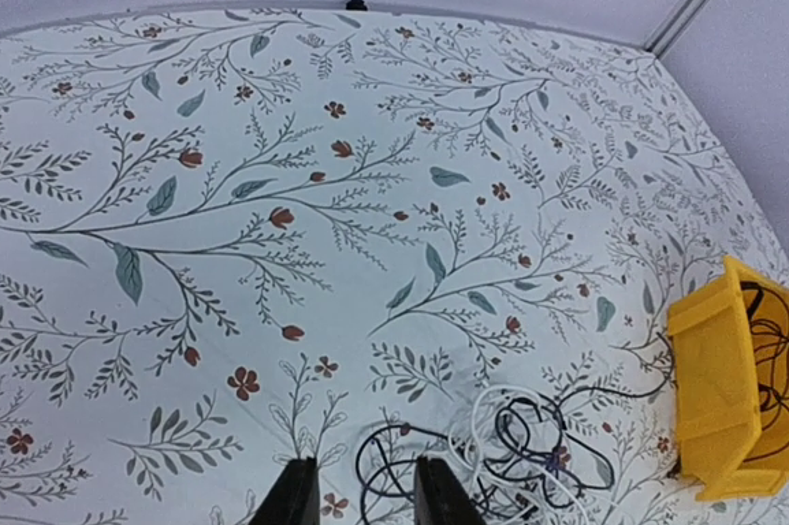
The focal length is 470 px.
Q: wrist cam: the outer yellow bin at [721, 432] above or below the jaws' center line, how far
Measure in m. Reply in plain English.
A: Looks like 0.137 m down.
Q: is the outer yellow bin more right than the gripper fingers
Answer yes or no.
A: Yes
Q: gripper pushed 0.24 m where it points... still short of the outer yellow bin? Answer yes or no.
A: No
